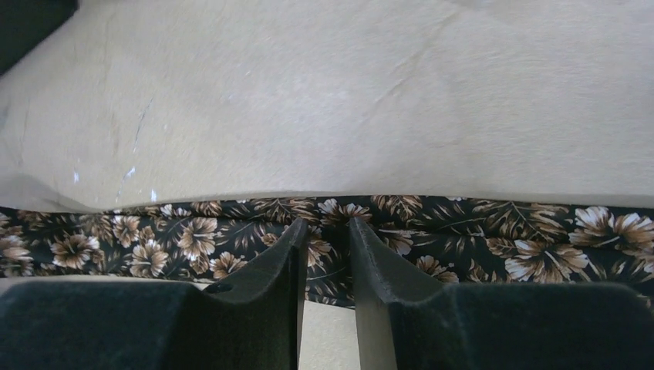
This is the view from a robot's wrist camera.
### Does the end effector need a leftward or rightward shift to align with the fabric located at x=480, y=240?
Right

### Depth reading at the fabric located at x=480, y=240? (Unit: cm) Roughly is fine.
13 cm

